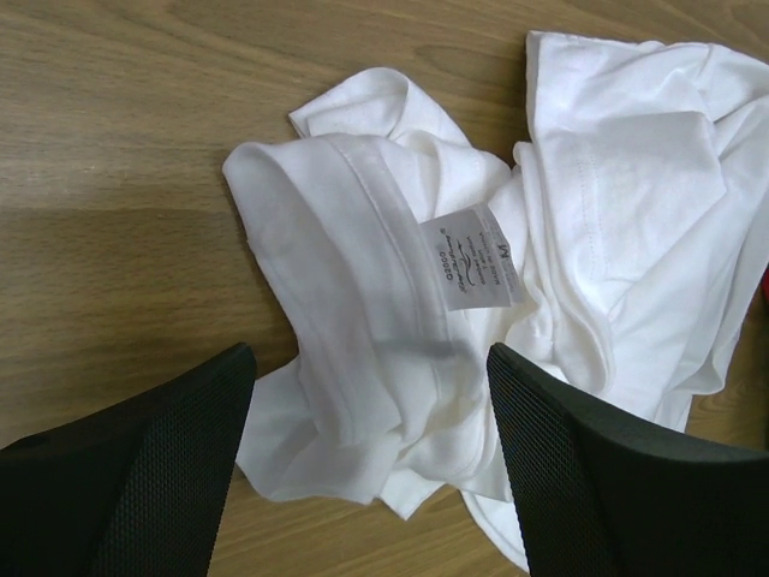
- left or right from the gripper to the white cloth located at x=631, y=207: right
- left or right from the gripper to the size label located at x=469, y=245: right
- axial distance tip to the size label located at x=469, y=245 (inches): 0.6
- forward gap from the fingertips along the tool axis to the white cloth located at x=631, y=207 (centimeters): 6.1
